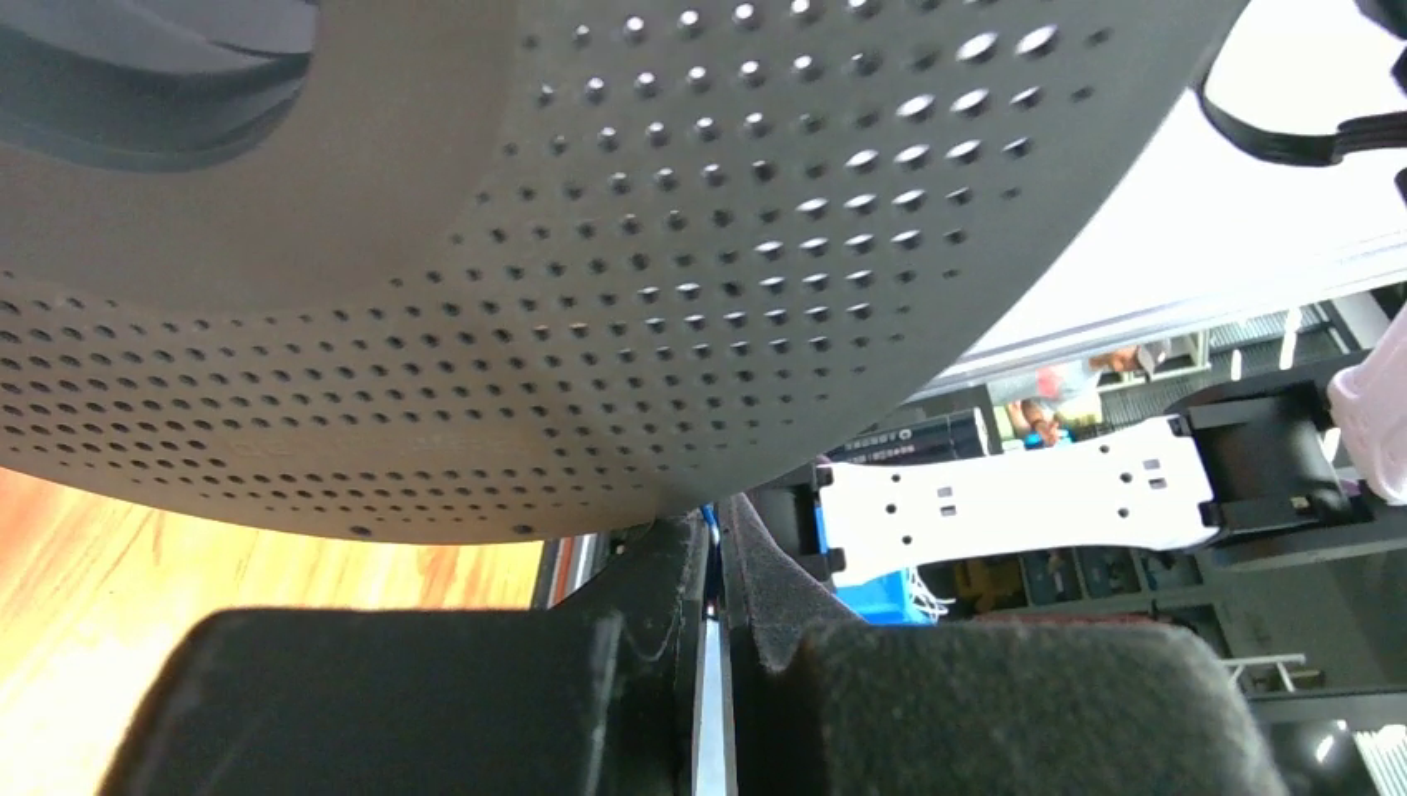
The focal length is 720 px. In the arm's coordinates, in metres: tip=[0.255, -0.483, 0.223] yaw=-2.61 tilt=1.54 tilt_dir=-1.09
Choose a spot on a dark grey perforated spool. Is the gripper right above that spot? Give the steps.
Dark grey perforated spool: pixel (535, 332)
Going straight down, the gripper lands at: (174, 644)
Gap right in the picture ≈ -0.066 m (measured parallel to the ground, though from here the point appears right of the landing spot)
Gap up in the picture ≈ -0.014 m (measured parallel to the ground, though from here the point appears above the landing spot)
Picture right, in the arm's axes = (cos(yaw), sin(yaw)) = (cos(-2.61), sin(-2.61)) = (-0.862, -0.507)
Picture up, in the arm's axes = (-sin(yaw), cos(yaw)) = (0.507, -0.862)
Move = gap right × picture right + gap up × picture up = -0.066 × (-0.862, -0.507) + (-0.014) × (0.507, -0.862) = (0.050, 0.046) m
New position = tip + move = (0.255, -0.483) + (0.050, 0.046) = (0.305, -0.437) m
Length of the move = √(0.050² + 0.046²) = 0.068 m
Lined up (within 0.02 m)? 0.068 ≥ 0.02, so no
